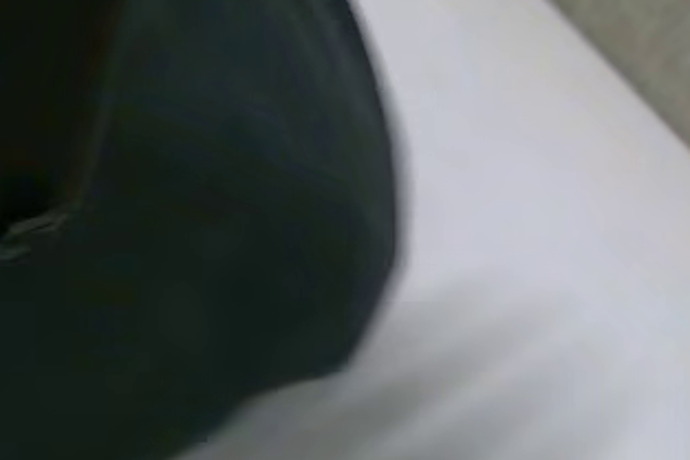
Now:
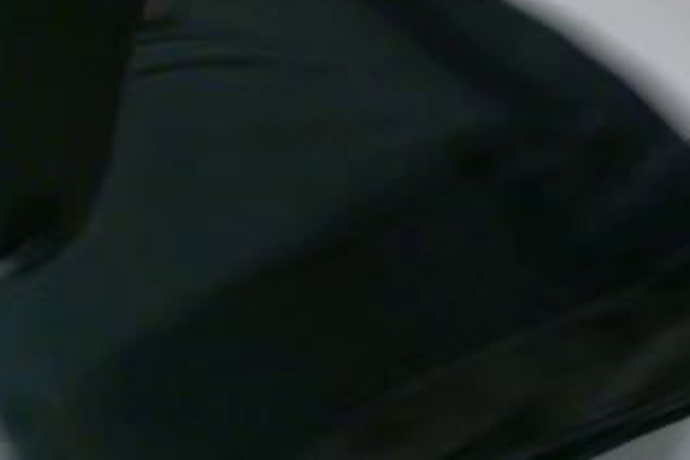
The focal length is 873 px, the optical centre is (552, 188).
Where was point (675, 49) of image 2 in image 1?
[506, 127]
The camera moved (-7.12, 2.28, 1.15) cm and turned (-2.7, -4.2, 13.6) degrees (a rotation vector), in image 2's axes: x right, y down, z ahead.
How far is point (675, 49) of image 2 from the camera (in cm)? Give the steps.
Same point in image 1: (506, 127)
Lens distortion: small
Corrected for the turn = (506, 127) rotated by (2.7, 4.2, -13.6) degrees = (551, 91)
Disparity in x = 551 - 675 = -124 px
Pixels from centre = 551 - 552 = -1 px
Depth = (focal length × move right - pixels from centre × move ahead) / disparity = (873 × (-7.12) - (-1) × 1.15) / (-124) = (-6215.76 - (-1.15)) / (-124) = -6214.61 / (-124) = 50.1 cm
